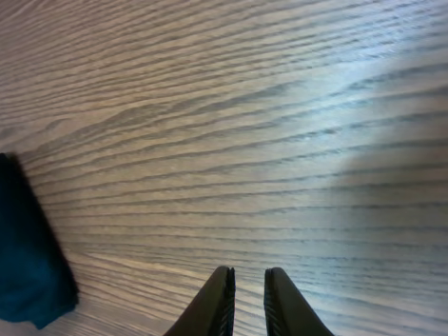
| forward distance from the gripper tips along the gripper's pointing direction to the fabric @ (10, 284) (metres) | 0.14 |
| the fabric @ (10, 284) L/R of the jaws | left |
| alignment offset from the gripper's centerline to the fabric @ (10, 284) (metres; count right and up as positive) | [-0.22, -0.14] |
